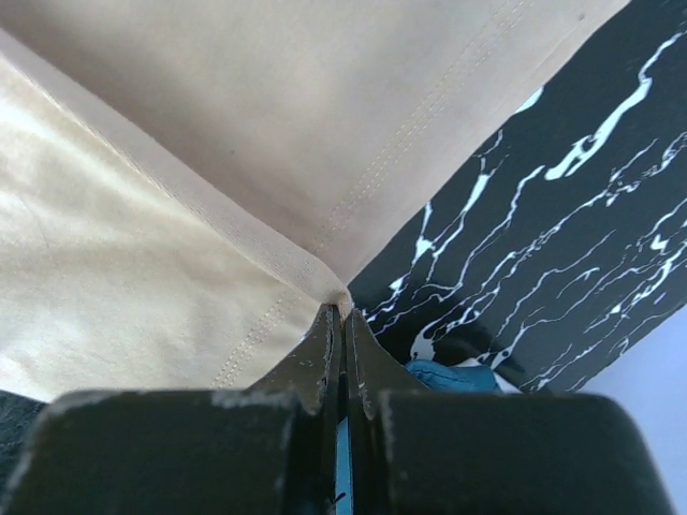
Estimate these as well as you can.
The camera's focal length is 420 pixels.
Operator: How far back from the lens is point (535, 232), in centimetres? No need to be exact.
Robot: 20 cm
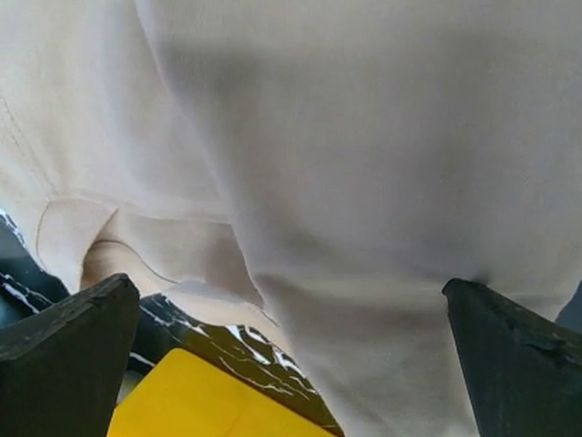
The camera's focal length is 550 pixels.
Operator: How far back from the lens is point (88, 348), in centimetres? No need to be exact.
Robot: 12 cm
